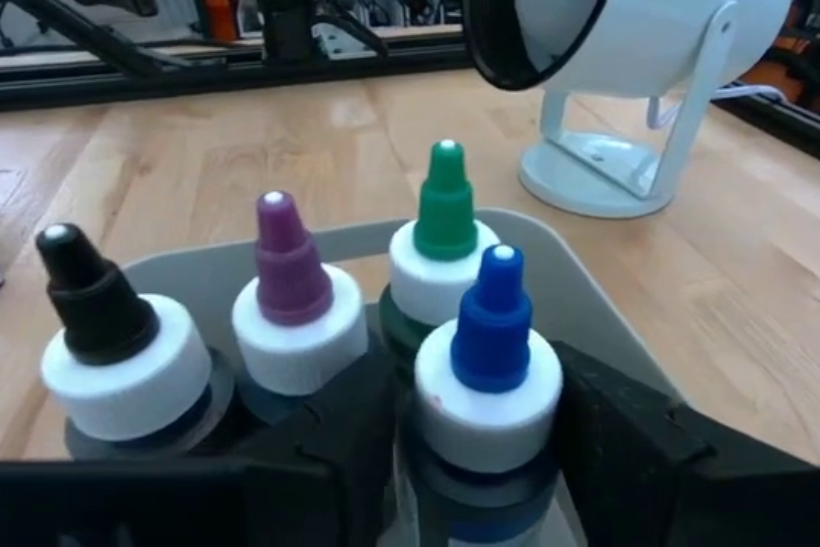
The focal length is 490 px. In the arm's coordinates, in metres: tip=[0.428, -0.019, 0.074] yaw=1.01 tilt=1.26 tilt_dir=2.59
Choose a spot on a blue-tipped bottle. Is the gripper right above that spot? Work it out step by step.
Blue-tipped bottle: pixel (476, 465)
Where the gripper would land: (464, 535)
Error right in the image ≈ -0.001 m
Error up in the image ≈ -0.027 m (measured parallel to the ground, though from here the point appears above the landing spot)
Image right, in the arm's axes = (cos(yaw), sin(yaw)) = (cos(1.01), sin(1.01)) = (0.532, 0.847)
Image up, in the arm's axes = (-sin(yaw), cos(yaw)) = (-0.847, 0.532)
Move = error right · image right + error up · image up = -0.001 · (0.532, 0.847) + (-0.027) · (-0.847, 0.532) = (0.022, -0.015) m
New position = tip + move = (0.428, -0.019) + (0.022, -0.015) = (0.450, -0.034) m
Length of the move = √(0.022² + (-0.015)²) = 0.027 m
Lined up (within 0.02 m)? 0.027 ≥ 0.02, so no
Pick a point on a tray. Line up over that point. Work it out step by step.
Tray: pixel (577, 318)
Where the gripper would land: (464, 535)
Error right in the image ≈ 0.032 m
Error up in the image ≈ 0.025 m
Image right, in the arm's axes = (cos(yaw), sin(yaw)) = (cos(1.01), sin(1.01)) = (0.532, 0.847)
Image up, in the arm's axes = (-sin(yaw), cos(yaw)) = (-0.847, 0.532)
Move = error right · image right + error up · image up = 0.032 · (0.532, 0.847) + 0.025 · (-0.847, 0.532) = (-0.004, 0.040) m
New position = tip + move = (0.428, -0.019) + (-0.004, 0.040) = (0.424, 0.021) m
Length of the move = √((-0.004)² + 0.040²) = 0.040 m
Already lined up (within 0.02 m)? 0.040 ≥ 0.02, so no
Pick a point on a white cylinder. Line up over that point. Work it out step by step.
White cylinder: pixel (125, 397)
Where the gripper would land: (464, 535)
Error right in the image ≈ -0.065 m
Error up in the image ≈ -0.018 m (measured parallel to the ground, though from here the point appears above the landing spot)
Image right, in the arm's axes = (cos(yaw), sin(yaw)) = (cos(1.01), sin(1.01)) = (0.532, 0.847)
Image up, in the arm's axes = (-sin(yaw), cos(yaw)) = (-0.847, 0.532)
Move = error right · image right + error up · image up = -0.065 · (0.532, 0.847) + (-0.018) · (-0.847, 0.532) = (-0.019, -0.065) m
New position = tip + move = (0.428, -0.019) + (-0.019, -0.065) = (0.409, -0.084) m
Length of the move = √((-0.019)² + (-0.065)²) = 0.068 m
Already lined up (within 0.02 m)? 0.068 ≥ 0.02, so no
